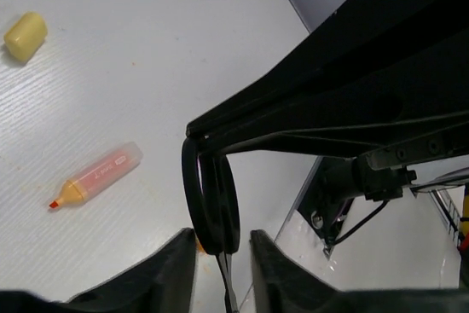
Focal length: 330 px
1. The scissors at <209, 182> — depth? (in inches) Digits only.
5.3
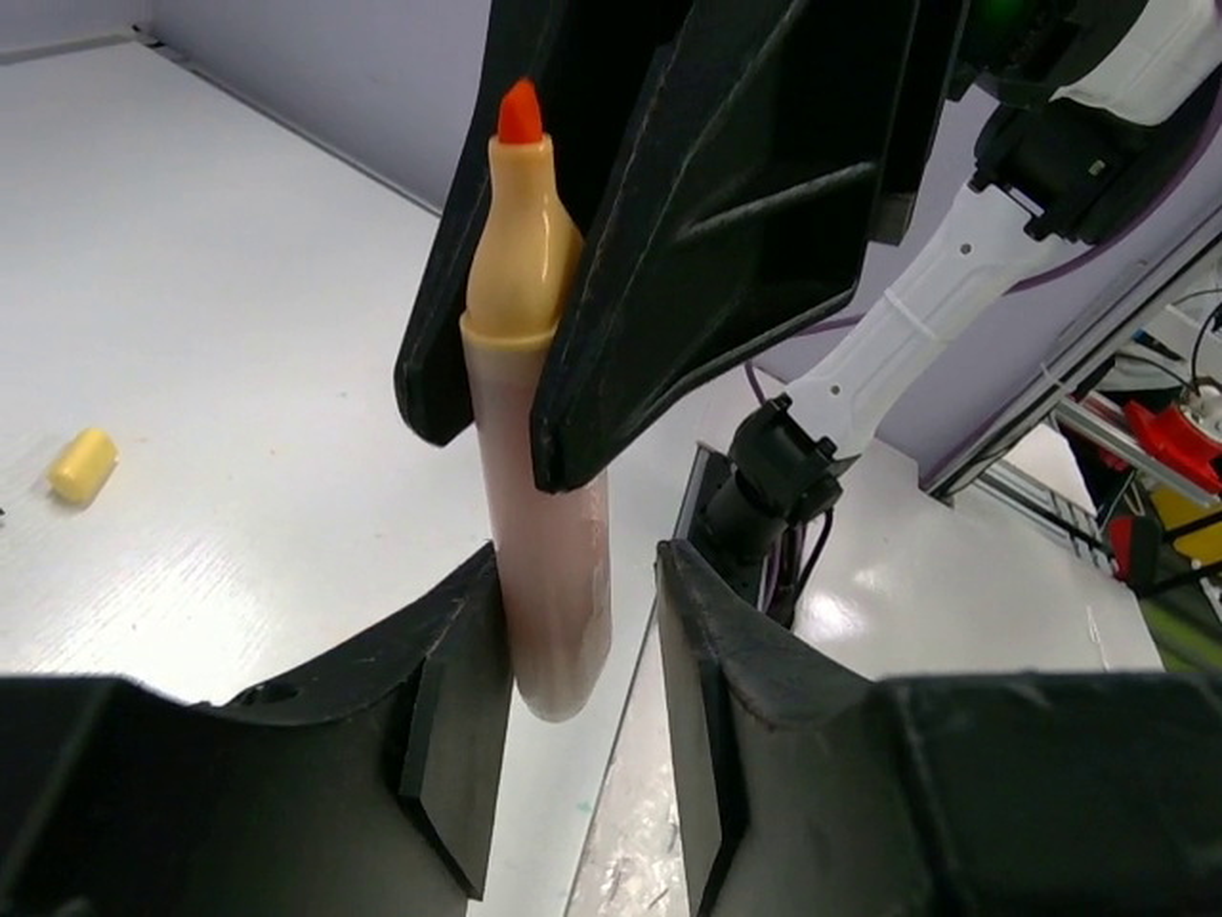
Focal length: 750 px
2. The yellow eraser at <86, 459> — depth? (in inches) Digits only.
16.5
